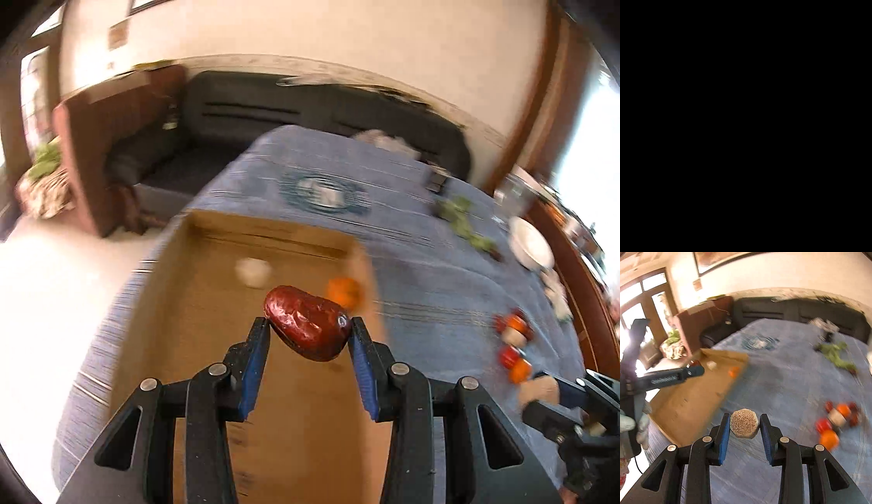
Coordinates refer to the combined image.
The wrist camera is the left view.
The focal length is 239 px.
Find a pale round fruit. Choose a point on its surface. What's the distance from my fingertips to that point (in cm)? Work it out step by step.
Where the fingertips would meet: pixel (308, 323), depth ≈ 13.1 cm
Pale round fruit: pixel (254, 271), depth ≈ 23.1 cm
Forward = object depth - fingertip depth = 23.1 - 13.1 = 10.0 cm
Right of the fingertips ≈ -5.3 cm
Down from the fingertips ≈ -2.4 cm
Distance = sqrt(forward^2 + right^2 + down^2) = sqrt(10.0^2 + (-5.3)^2 + (-2.4)^2) = 11.6 cm
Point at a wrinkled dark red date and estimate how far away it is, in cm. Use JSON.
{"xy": [307, 322], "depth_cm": 10.6}
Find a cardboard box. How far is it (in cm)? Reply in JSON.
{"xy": [217, 310], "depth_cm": 21.4}
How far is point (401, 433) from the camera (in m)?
0.05
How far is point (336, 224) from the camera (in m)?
0.34
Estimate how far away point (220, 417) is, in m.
0.06
